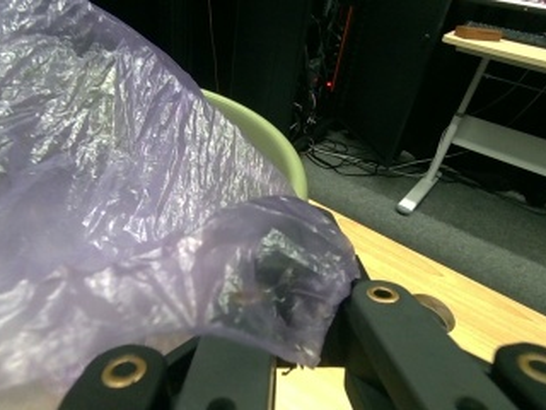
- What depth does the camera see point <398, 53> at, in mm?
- 1624 mm
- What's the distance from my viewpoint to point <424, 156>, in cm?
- 199.9 cm
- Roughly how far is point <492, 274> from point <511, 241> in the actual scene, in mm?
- 286 mm
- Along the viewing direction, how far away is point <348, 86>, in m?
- 1.998 m
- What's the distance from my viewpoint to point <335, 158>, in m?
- 2.029 m
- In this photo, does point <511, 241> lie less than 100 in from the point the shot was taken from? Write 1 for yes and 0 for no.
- 1
